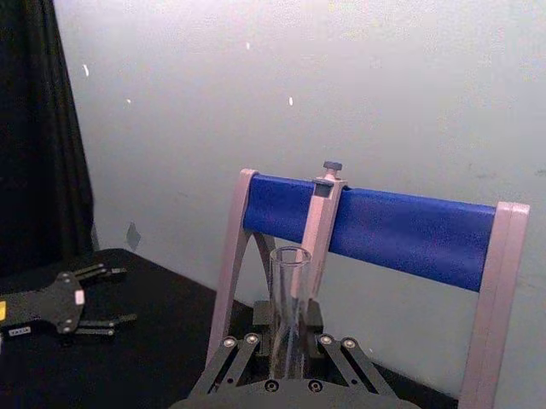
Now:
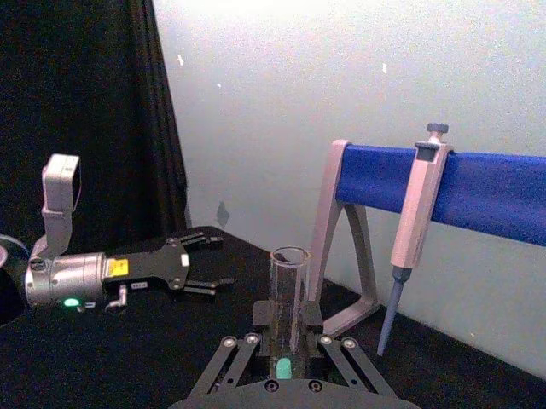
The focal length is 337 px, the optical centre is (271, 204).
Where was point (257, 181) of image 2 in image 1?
[169, 202]
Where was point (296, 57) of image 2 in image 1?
[207, 80]
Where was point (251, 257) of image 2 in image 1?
[161, 286]
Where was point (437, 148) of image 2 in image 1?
[332, 185]
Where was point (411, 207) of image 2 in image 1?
[310, 238]
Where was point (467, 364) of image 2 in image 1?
hidden
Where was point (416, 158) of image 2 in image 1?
[314, 193]
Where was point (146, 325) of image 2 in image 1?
[29, 374]
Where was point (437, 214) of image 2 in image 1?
[333, 245]
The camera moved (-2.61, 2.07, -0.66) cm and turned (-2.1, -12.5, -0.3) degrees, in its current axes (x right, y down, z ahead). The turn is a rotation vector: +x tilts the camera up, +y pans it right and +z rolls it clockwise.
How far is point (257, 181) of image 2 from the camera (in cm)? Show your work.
Same point in image 1: (169, 202)
Lens distortion: small
Corrected for the turn = (169, 202) rotated by (2.1, 12.5, 0.3) degrees = (245, 190)
Parallax in x = 245 - 257 = -12 px
Pixels from centre = 245 - 271 = -26 px
Depth = (focal length * move right - pixels from centre * move ahead) / parallax = (337 * (-2.61) - (-26) * (-0.66)) / (-12) = (-879.57 - 17.16) / (-12) = -896.73 / (-12) = 74.7 cm
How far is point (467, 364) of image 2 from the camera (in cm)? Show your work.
Same point in image 1: hidden, so can't triangulate
Depth: about 40.9 cm
